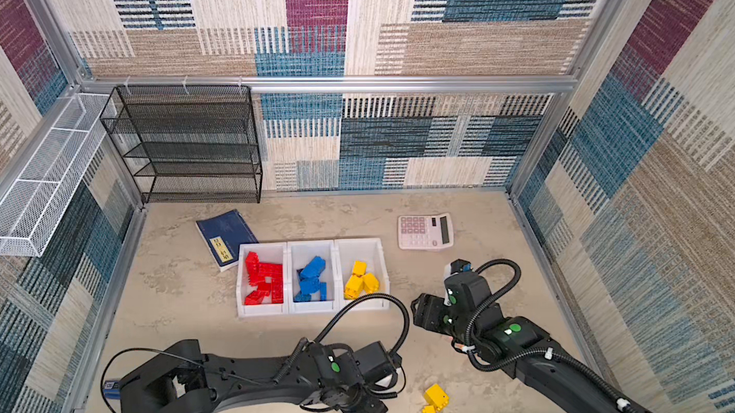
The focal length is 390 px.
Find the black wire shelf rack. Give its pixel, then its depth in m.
(180, 143), 1.114 m
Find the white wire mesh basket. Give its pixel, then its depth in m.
(21, 225), 0.710 m
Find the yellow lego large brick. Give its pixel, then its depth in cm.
(439, 399), 81.5 cm
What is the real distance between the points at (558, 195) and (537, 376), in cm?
69.2
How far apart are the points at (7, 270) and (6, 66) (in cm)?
38.3
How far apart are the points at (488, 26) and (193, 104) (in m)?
0.732
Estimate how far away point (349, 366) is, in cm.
63.5
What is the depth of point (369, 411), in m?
0.702
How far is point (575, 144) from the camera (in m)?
0.983
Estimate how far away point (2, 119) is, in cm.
73.0
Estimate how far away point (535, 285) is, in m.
1.022
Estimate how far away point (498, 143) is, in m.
1.141
